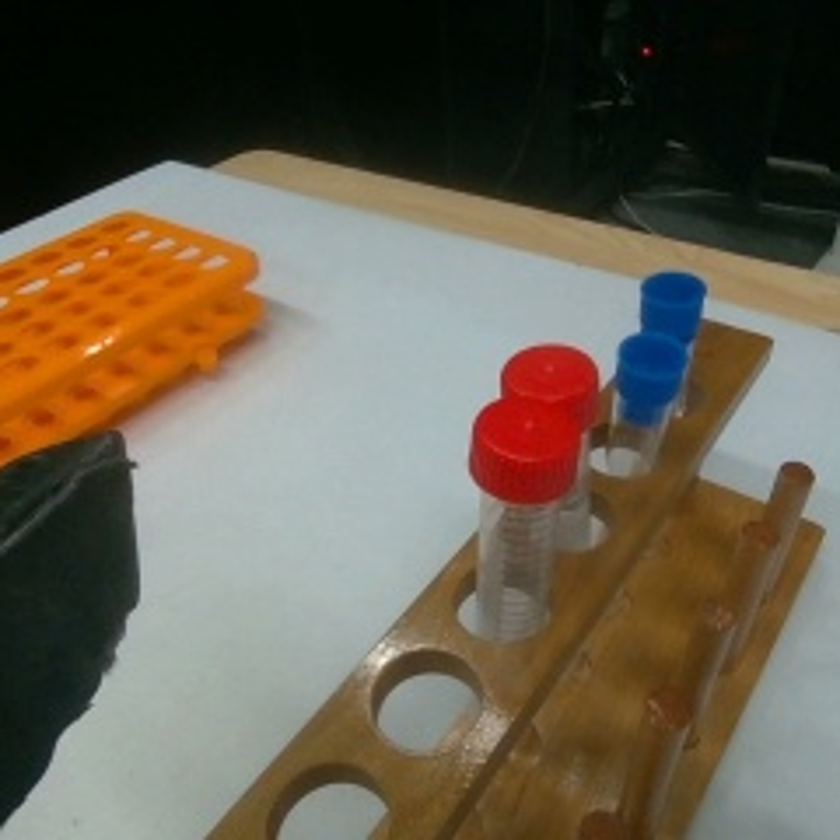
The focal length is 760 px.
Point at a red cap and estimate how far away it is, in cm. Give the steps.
Pixel: (547, 376)
Edges: (513, 357), (595, 397)
Span in pixels = sqrt((595 - 513)^2 + (397 - 357)^2) = 91 px
Actual span: about 2.0 cm
Depth = focal length * actual span / span in pixels = 760 * 2.0 / 91 = 16.7 cm
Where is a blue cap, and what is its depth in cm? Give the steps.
Pixel: (652, 355)
Edges: (651, 334), (651, 421)
Span in pixels = 421 - 334 = 87 px
Actual span: about 2.1 cm
Depth = focal length * actual span / span in pixels = 760 * 2.1 / 87 = 18.3 cm
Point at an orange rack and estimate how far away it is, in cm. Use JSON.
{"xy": [12, 362], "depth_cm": 33.8}
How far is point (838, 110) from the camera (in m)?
1.869
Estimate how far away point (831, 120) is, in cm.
189.1
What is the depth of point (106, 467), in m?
0.078
